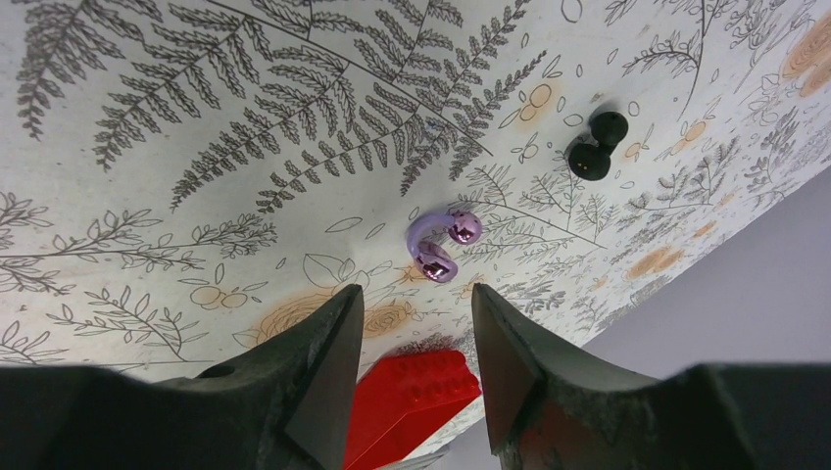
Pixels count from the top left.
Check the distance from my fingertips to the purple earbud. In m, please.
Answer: roughly 0.016 metres
